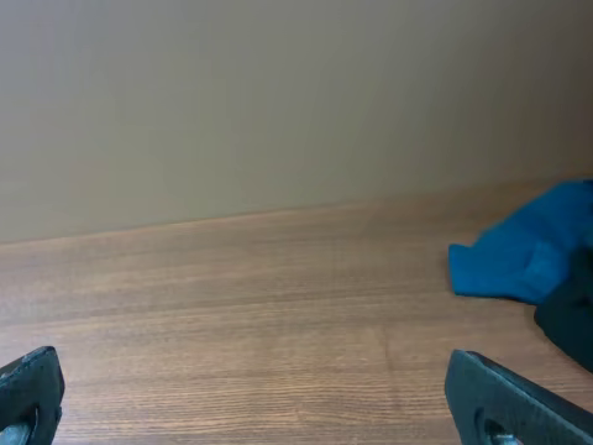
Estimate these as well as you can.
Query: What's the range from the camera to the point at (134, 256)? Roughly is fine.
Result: roughly 0.55 metres
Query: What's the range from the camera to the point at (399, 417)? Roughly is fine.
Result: roughly 0.29 metres
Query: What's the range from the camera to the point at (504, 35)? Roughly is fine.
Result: roughly 0.53 metres
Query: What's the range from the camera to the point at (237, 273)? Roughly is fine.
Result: roughly 0.48 metres
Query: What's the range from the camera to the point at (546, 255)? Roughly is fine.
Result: roughly 0.42 metres
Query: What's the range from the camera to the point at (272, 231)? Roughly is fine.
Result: roughly 0.57 metres
